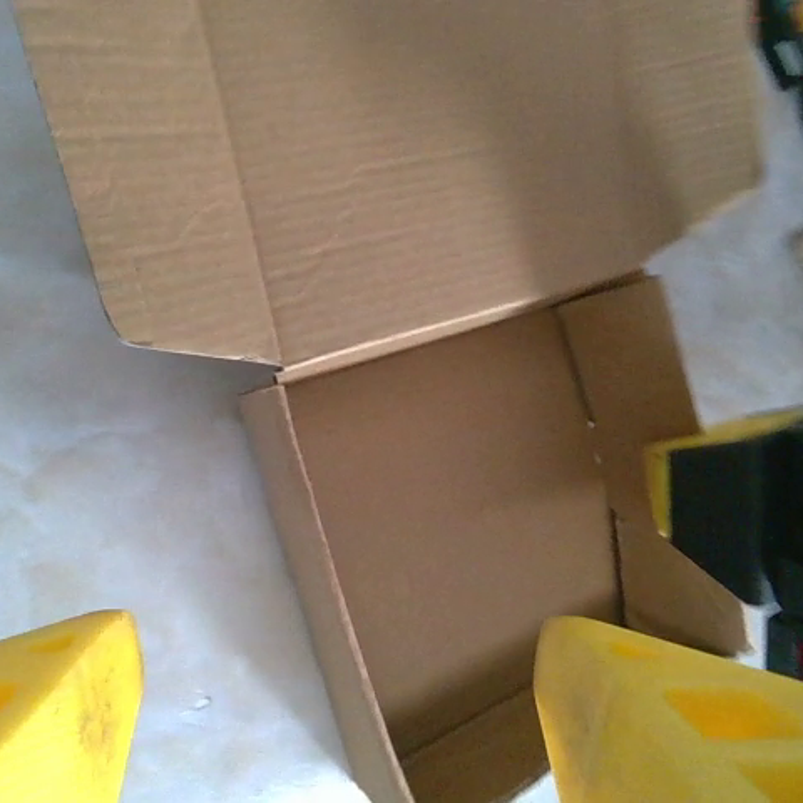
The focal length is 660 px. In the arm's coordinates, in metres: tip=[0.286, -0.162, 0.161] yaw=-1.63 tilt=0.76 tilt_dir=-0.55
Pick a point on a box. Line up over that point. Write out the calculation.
Box: at (472, 179)
Spot straight below the gripper: (162, 582)
Offset right in the image ≈ 0.074 m
Offset up in the image ≈ 0.125 m
Image right, in the arm's axes = (cos(yaw), sin(yaw)) = (cos(-1.63), sin(-1.63)) = (-0.059, -0.998)
Image up, in the arm's axes = (-sin(yaw), cos(yaw)) = (0.998, -0.059)
Move = offset right * image right + offset up * image up = 0.074 * (-0.059, -0.998) + 0.125 * (0.998, -0.059) = (0.120, -0.081) m
New position = tip + move = (0.286, -0.162) + (0.120, -0.081) = (0.406, -0.243) m
Distance to move = sqrt(0.120^2 + (-0.081)^2) = 0.145 m
Lined up already (within 0.02 m)? 0.145 >= 0.02, so no
